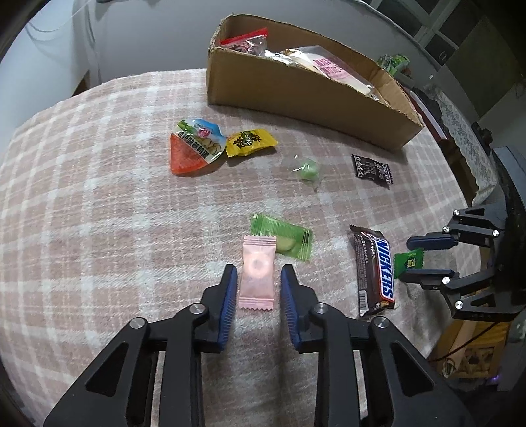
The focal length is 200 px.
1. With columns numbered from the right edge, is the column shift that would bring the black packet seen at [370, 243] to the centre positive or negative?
Positive
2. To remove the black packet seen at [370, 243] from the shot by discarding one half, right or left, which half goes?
Right
